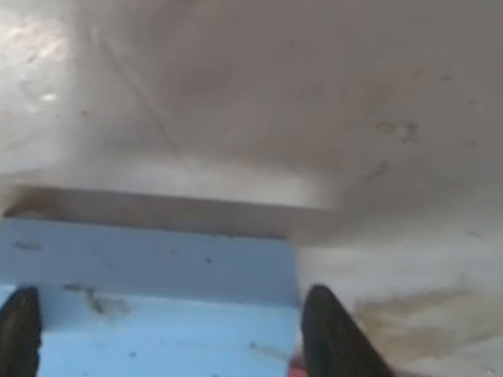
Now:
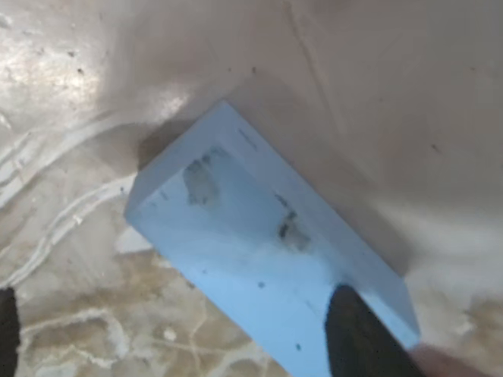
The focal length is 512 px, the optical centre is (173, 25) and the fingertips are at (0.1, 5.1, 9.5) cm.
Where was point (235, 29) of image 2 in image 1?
[52, 73]
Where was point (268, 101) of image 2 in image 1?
[105, 143]
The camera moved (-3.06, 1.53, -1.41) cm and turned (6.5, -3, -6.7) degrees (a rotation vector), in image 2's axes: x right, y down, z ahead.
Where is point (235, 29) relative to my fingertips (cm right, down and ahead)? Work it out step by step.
In image 1: (52, 73)
Lens distortion: small
Corrected for the turn = (52, 73) rotated by (-6.5, 3, 6.7) degrees = (70, 118)
Parallax in x = 70 - 235 = -165 px
Pixels from centre = 70 - 173 = -103 px
Depth = (focal length · move right - pixels from centre · move ahead) / parallax = (512 · (-3.06) - (-103) · (-1.41)) / (-165) = (-1566.72 - 145.23) / (-165) = -1711.95 / (-165) = 10.4 cm
Right of the camera = (x - centre x) · depth / focal length = (235 - 173) · 10.4 / 512 = 1.3 cm
Down from the camera = (y - centre y) · depth / focal length = (29 - 25) · 10.4 / 512 = 0.1 cm
From the fingertips = (right, down, depth) - fingertips = (1.3, 0.1, 10.4) - (0.1, 5.1, 9.5) = (1.2, -5.0, 0.9) cm
Would the fingertips close on that exact spot? no
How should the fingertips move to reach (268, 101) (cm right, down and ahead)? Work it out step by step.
In image 1: (105, 143)
Lens distortion: small
Corrected for the turn = (105, 143) rotated by (-6.5, 3, 6.7) degrees = (113, 197)
Parallax in x = 113 - 268 = -155 px
Pixels from centre = 113 - 173 = -60 px
Depth = (focal length · move right - pixels from centre · move ahead) / parallax = (512 · (-3.06) - (-60) · (-1.41)) / (-155) = (-1566.72 - 84.6) / (-155) = -1651.32 / (-155) = 10.7 cm
Right of the camera = (x - centre x) · depth / focal length = (268 - 173) · 10.7 / 512 = 2.0 cm
Down from the camera = (y - centre y) · depth / focal length = (101 - 25) · 10.7 / 512 = 1.6 cm
From the fingertips = (right, down, depth) - fingertips = (2.0, 1.6, 10.7) - (0.1, 5.1, 9.5) = (1.9, -3.5, 1.2) cm
Would the fingertips close on that exact spot? no
